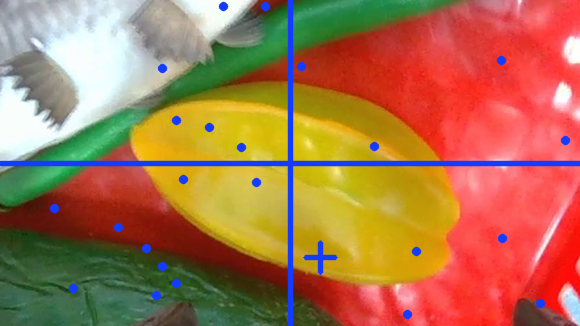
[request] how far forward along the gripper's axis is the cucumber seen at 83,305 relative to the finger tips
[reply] about 1.9 centimeters
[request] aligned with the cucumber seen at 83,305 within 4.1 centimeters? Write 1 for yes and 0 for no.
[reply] 0
